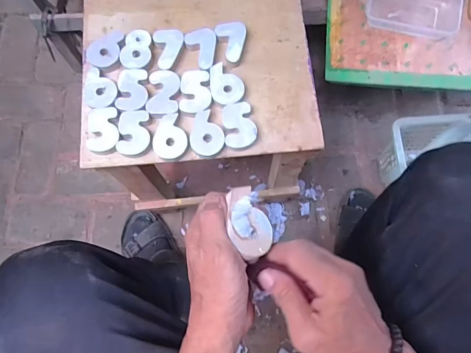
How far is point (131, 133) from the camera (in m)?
0.477
